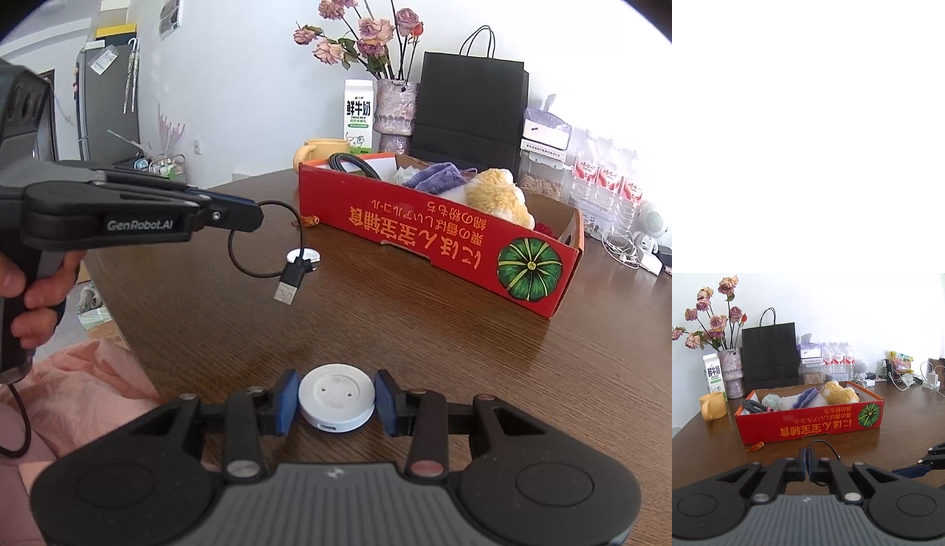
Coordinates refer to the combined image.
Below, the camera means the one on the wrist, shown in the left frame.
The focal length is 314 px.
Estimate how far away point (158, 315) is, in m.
0.223
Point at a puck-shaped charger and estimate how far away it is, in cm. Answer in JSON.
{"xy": [336, 396], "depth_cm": 13.8}
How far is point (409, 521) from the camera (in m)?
0.042
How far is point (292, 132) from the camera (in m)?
1.037
